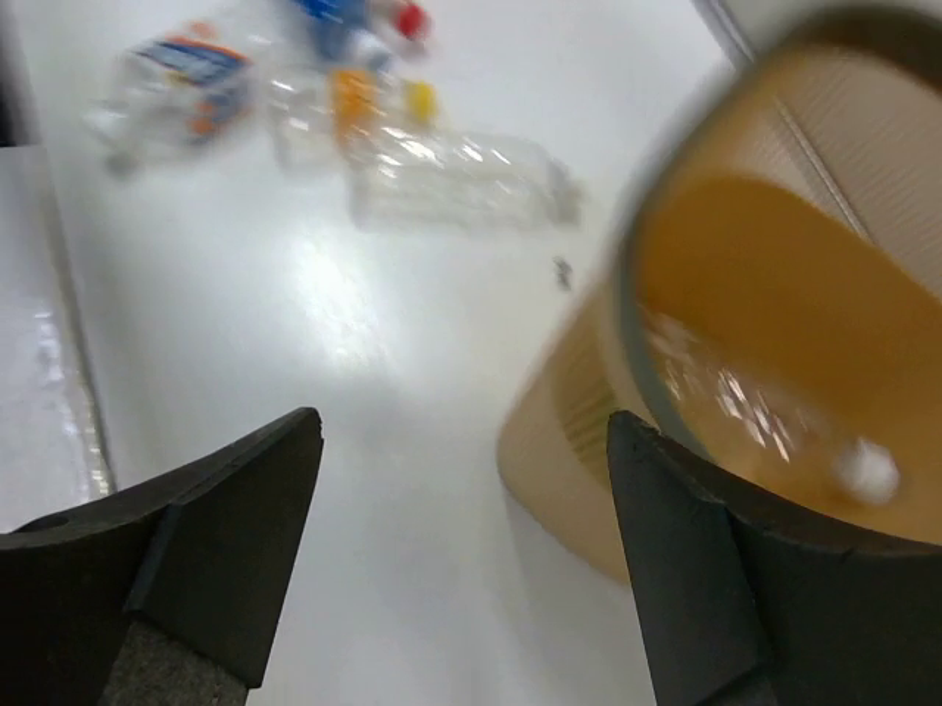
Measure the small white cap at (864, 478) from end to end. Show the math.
Real size ≈ 3.6 cm
Edge pixels: (850, 493), (889, 453)
Size in pixels = √((889 − 850)² + (493 − 453)²) = 56 px
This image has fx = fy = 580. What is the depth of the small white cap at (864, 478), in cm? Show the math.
Depth = focal length × real size / size in pixels = 580 × 3.6 / 56 = 37.3 cm
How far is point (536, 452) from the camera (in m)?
0.332
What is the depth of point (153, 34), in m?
0.529
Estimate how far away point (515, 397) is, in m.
0.478
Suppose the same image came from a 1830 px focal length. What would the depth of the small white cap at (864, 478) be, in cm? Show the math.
Depth = focal length × real size / size in pixels = 1830 × 3.6 / 56 = 117.6 cm
